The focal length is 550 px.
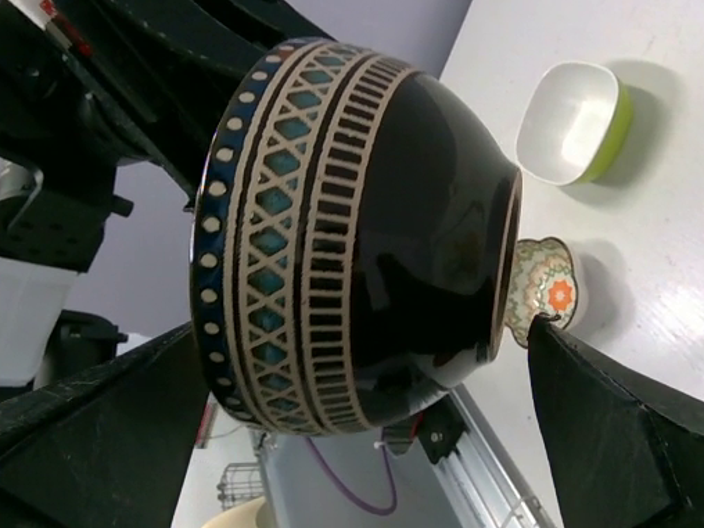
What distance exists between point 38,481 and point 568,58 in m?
0.56

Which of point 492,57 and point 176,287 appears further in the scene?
point 176,287

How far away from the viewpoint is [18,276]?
34.3 cm

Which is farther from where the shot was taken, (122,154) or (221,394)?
(122,154)

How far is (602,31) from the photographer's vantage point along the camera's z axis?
1.595 ft

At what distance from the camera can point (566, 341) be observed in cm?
11.9

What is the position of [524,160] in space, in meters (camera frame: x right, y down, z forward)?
(0.161, -0.097, 0.498)

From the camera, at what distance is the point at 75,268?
33.7 centimetres

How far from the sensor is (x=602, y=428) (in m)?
0.09

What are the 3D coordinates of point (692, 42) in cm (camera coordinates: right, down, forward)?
(26.4, -17.2, 40.2)

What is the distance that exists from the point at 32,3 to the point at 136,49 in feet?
0.10

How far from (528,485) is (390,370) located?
0.45m

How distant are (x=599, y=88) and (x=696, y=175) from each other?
0.13 m

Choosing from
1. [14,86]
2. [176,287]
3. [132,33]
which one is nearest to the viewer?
[132,33]

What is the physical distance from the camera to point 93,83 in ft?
0.64

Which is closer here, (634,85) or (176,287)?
(634,85)

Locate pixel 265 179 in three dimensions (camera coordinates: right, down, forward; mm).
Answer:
(-16, -16, 106)

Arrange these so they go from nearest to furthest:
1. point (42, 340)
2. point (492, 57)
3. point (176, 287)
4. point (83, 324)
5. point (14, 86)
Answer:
point (14, 86) → point (42, 340) → point (83, 324) → point (492, 57) → point (176, 287)

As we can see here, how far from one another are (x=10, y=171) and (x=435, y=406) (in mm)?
470

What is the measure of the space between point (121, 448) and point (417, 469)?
60.1 cm

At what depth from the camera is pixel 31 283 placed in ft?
1.15

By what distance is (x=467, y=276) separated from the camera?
115 mm

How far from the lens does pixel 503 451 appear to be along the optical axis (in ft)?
1.73
